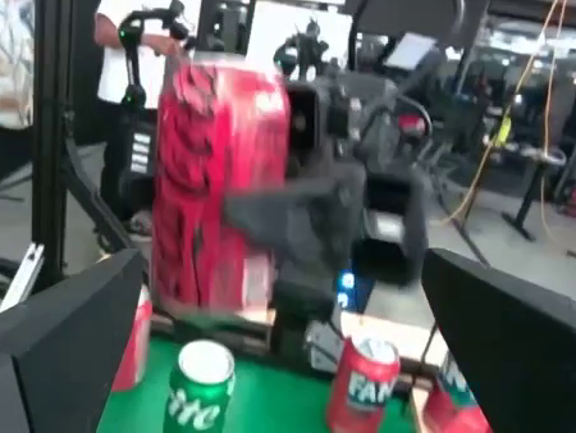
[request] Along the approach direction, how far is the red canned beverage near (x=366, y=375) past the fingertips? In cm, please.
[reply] 25.5 centimeters
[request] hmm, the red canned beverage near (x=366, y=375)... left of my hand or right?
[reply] Right
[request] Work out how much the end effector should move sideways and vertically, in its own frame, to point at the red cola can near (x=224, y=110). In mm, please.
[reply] Left: 22 millimeters, up: 28 millimeters
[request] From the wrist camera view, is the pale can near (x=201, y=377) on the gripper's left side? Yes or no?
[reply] Yes
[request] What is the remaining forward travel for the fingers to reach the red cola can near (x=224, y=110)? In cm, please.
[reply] 8.8 centimeters
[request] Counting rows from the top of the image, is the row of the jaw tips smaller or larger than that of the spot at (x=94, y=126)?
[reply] Larger
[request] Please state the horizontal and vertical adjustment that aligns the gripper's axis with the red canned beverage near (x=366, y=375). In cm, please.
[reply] Right: 11.4 centimeters, down: 28.1 centimeters
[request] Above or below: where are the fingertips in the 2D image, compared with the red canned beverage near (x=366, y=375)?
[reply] Above
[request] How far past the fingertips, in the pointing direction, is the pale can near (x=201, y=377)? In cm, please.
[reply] 20.2 centimeters
